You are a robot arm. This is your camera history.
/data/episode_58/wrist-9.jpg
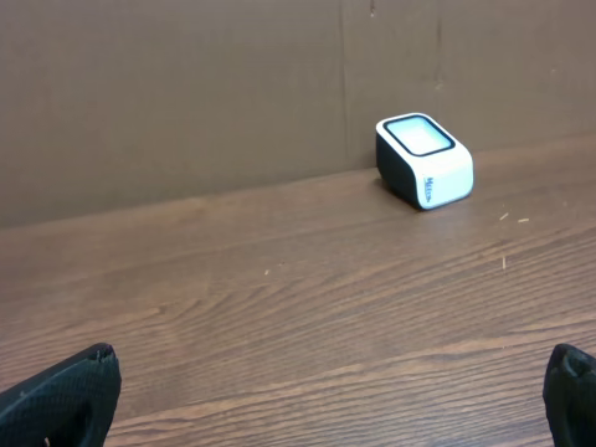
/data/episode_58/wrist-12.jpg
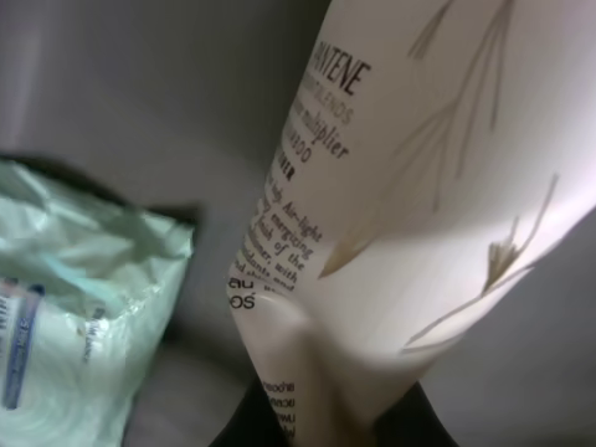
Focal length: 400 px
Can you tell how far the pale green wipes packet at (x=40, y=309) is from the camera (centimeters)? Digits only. 12.3
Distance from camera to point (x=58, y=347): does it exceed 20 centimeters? No
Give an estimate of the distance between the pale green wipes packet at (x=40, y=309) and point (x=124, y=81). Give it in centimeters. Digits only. 7.2
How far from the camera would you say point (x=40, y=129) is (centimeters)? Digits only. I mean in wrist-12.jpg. 13.5
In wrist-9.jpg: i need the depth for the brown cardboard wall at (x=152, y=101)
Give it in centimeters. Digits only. 57.0
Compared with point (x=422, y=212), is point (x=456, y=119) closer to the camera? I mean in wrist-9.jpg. No
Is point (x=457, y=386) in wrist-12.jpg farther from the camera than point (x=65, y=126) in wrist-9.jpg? No
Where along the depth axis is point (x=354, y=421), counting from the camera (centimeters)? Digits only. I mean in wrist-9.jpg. 26.6
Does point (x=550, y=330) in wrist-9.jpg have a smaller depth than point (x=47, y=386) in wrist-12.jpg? No
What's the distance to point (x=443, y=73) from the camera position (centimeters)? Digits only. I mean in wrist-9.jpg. 59.4
